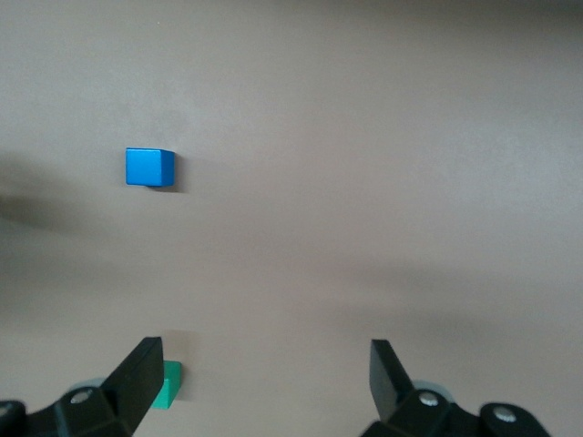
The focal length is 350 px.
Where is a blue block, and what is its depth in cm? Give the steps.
Location: (148, 166)
Opposite edges: (126, 167), (174, 167)
Apparent size = 174 - 126 = 48 px
Actual size ≈ 6.4 cm
Depth = focal length * actual size / apparent size = 350 * 6.4 / 48 = 46.7 cm
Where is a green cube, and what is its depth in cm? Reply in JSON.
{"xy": [173, 368], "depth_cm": 54.7}
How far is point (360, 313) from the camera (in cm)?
55.1
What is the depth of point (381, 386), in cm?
13.0
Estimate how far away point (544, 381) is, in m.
0.564
